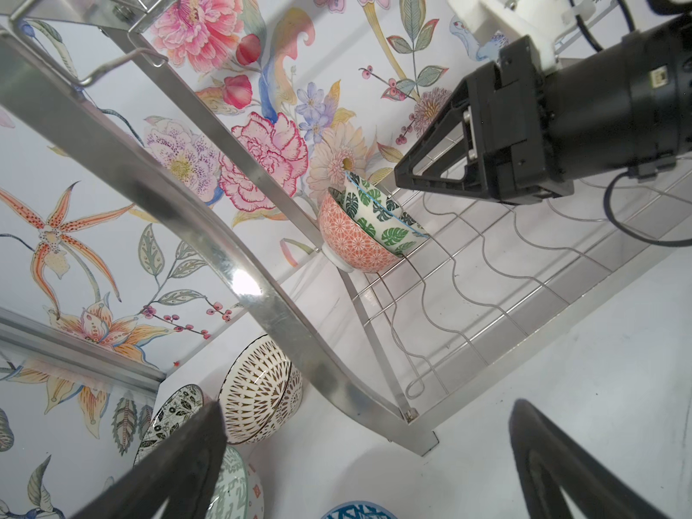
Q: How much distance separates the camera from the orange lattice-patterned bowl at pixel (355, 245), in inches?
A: 11.9in
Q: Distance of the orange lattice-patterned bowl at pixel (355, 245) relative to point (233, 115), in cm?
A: 29.2cm
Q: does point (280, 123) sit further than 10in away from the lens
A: yes
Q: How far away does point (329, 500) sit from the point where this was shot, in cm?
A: 28.3cm
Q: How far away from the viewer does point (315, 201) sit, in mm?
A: 538mm
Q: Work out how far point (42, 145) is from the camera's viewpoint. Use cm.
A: 40.5cm
